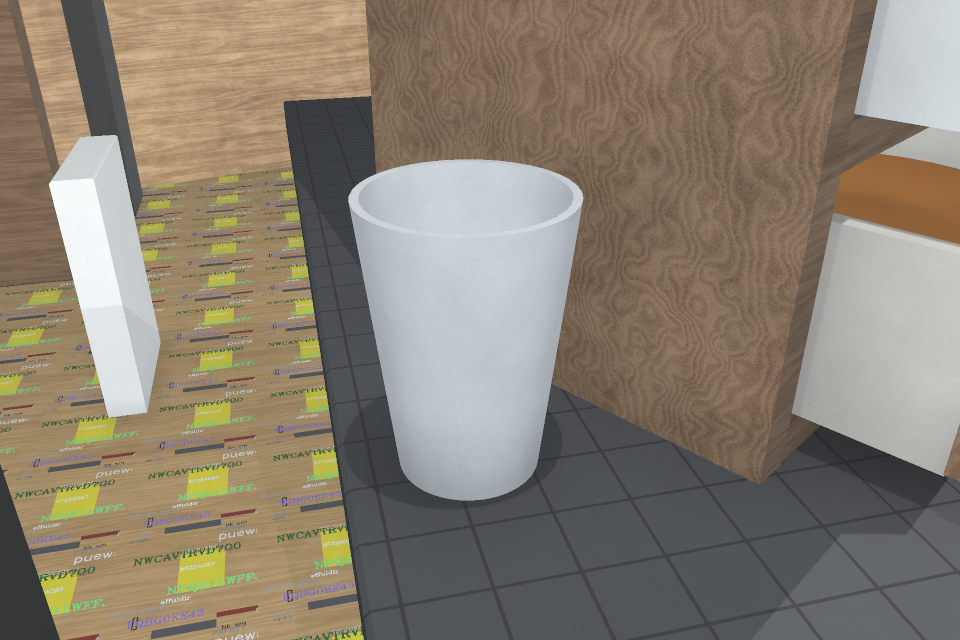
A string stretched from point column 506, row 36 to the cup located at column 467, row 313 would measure 12.1 centimeters.
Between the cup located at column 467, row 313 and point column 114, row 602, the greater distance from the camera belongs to point column 114, row 602.
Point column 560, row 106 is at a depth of 29.9 centimeters.
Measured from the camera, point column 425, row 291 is 24.1 centimeters away.
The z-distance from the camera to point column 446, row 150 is 35.0 centimeters.
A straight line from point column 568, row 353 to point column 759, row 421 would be 8.4 centimeters long.
